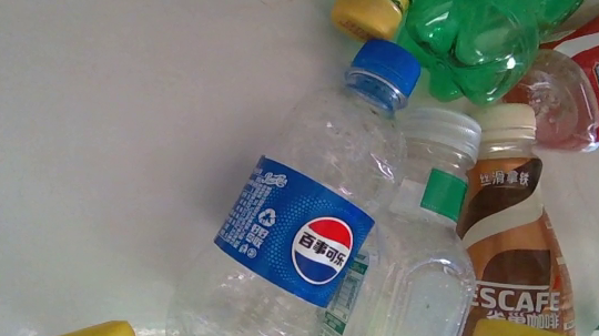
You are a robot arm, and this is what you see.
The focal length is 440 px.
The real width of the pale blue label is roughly 5.1 centimetres.
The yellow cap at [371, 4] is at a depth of 18.2 centimetres.
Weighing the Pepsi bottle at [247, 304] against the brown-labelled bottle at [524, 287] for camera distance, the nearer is the Pepsi bottle.
